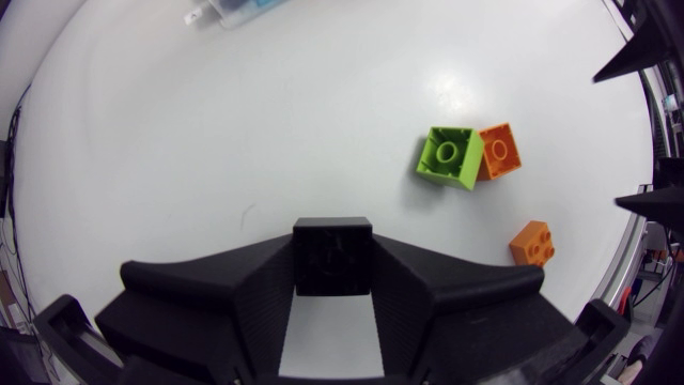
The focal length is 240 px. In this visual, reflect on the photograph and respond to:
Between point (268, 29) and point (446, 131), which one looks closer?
point (446, 131)

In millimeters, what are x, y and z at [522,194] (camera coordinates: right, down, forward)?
(149, 15, 147)

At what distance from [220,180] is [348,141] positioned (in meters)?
0.088

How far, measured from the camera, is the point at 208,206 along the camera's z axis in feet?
0.484

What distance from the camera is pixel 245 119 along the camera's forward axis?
0.152m

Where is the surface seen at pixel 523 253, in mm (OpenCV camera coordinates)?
(139, 58, 129)

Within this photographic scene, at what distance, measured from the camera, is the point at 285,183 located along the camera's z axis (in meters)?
0.149

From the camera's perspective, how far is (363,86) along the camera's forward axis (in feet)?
0.505

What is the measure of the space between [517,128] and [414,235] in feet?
0.406

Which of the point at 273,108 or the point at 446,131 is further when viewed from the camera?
the point at 273,108

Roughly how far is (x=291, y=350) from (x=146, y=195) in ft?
0.523

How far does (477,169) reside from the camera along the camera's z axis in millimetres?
121

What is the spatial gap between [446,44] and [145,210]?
27.1 centimetres

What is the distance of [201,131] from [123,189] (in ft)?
0.313

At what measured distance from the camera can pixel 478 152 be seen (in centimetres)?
12.0

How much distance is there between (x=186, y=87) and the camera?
15.5 centimetres

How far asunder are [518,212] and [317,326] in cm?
17.1

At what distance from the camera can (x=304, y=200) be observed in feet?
0.484

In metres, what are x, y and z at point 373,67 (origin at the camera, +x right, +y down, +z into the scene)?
(0.029, -0.074, 0.155)

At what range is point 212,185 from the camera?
149 millimetres
